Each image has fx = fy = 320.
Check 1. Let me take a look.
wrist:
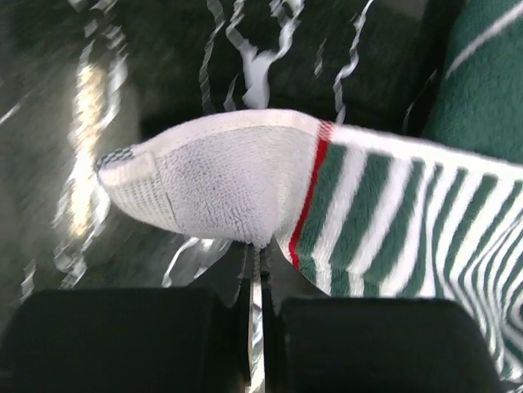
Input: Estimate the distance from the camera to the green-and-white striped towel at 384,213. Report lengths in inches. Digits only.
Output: 5.5
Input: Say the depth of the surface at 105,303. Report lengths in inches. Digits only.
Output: 1.3
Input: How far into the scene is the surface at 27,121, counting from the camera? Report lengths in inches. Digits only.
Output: 4.5
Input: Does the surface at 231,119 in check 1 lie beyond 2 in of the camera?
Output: yes
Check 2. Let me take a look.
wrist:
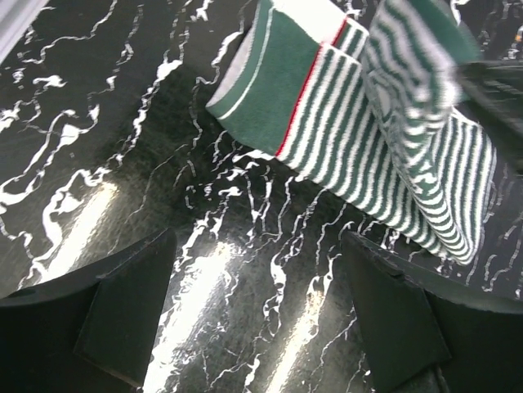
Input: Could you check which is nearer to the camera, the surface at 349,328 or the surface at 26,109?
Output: surface at 26,109
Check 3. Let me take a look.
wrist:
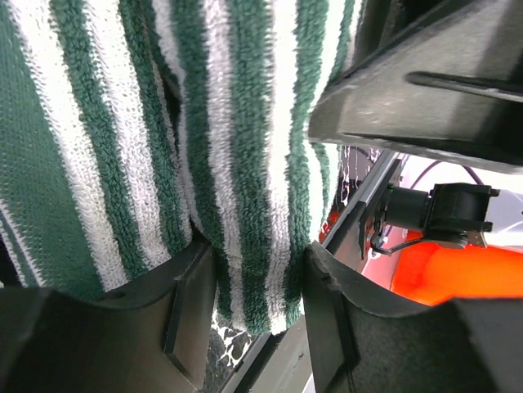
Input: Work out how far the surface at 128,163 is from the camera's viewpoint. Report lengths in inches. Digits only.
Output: 4.2
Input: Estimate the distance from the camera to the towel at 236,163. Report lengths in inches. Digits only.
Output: 4.1
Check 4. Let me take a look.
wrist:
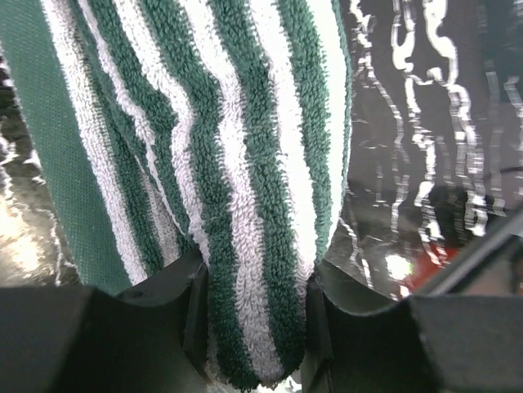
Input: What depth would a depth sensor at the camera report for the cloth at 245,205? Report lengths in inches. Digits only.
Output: 3.4
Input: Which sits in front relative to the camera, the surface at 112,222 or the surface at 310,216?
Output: surface at 310,216
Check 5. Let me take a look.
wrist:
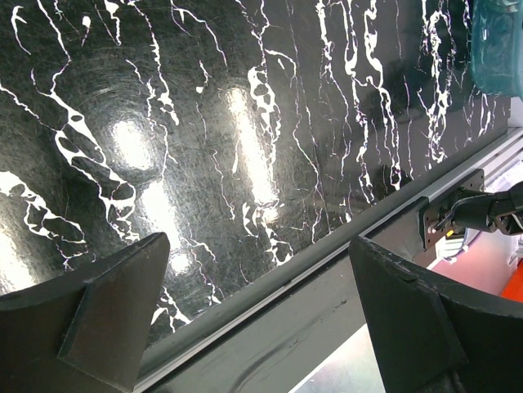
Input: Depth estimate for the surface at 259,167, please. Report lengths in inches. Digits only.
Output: 12.4
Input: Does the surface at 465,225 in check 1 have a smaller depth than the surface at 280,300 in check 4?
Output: no
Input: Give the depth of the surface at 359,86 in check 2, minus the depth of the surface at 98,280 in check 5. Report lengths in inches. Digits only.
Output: 11.4
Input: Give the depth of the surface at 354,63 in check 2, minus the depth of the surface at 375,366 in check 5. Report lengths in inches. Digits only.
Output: -4.7
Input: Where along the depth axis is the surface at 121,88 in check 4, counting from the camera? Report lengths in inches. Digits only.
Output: 3.7
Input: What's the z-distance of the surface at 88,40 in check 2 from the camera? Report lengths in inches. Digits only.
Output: 11.4
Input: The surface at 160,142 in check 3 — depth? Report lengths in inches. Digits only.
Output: 4.3
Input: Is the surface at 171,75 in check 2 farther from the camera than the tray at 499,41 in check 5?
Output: no
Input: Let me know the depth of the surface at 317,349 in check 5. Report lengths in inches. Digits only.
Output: 15.9
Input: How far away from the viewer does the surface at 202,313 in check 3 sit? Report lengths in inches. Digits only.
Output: 4.3
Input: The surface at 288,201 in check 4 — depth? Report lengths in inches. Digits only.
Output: 3.4
